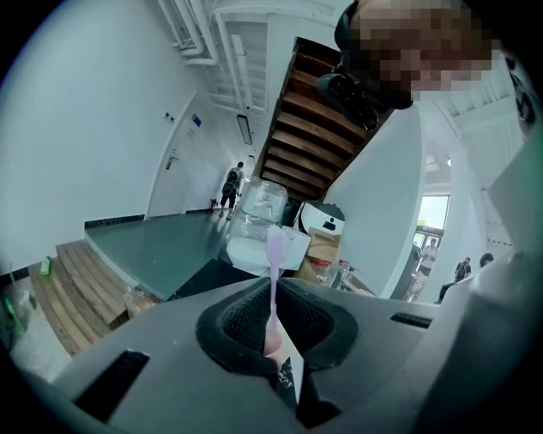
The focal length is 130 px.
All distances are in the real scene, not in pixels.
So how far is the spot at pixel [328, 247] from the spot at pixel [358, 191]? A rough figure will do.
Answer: 99 cm
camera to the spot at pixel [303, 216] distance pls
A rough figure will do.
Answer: 161 cm
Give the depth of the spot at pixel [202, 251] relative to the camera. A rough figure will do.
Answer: 159 cm
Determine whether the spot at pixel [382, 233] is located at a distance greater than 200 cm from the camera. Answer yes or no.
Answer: No
